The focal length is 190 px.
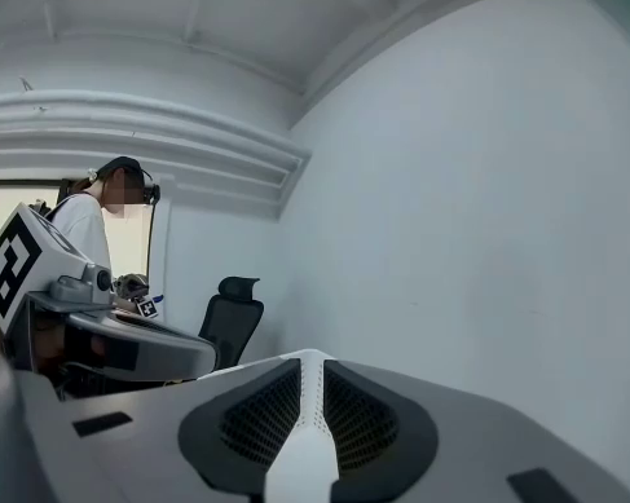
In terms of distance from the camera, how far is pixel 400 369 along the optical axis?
2.424 ft

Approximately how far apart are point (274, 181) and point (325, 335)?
4.701 ft

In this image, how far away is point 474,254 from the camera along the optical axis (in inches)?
22.79

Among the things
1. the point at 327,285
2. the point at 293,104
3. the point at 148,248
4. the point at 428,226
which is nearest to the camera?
the point at 428,226

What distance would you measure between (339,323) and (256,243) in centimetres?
103.5

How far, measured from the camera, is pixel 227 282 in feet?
4.30

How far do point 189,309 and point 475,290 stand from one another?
1.76m

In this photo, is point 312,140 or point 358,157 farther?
point 312,140

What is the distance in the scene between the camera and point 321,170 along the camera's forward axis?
1339mm

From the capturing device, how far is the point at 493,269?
1.710ft

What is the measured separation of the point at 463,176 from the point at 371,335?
799 mm

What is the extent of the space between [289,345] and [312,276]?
64.6 centimetres

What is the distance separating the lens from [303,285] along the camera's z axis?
139.0 centimetres

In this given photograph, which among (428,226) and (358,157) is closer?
(428,226)

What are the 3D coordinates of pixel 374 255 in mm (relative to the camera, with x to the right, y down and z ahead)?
(289, 18, 930)

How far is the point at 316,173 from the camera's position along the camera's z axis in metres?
1.39

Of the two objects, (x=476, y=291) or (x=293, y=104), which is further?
(x=293, y=104)

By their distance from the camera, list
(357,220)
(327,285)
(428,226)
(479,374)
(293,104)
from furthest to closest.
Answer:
(293,104)
(327,285)
(357,220)
(428,226)
(479,374)

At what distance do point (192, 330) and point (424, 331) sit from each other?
5.238ft

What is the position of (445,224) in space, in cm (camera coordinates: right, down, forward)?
(50.0, -10.9, 67.1)

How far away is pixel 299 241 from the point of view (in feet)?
4.83

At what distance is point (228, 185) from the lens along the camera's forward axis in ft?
5.15

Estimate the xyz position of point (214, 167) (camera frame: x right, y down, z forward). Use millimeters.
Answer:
(-849, -719, 1492)
